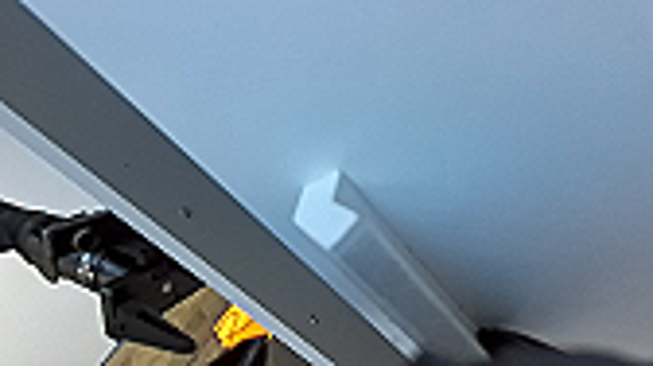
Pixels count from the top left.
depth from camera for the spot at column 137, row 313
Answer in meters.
0.281 meters
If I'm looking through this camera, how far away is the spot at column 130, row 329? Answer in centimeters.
27.1 centimeters
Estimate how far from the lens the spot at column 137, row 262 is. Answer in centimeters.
30.8 centimeters
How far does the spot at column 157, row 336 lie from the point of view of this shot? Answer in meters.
0.274 meters
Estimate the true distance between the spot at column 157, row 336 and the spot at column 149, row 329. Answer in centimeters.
0.9 centimeters
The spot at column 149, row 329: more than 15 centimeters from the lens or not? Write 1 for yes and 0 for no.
1
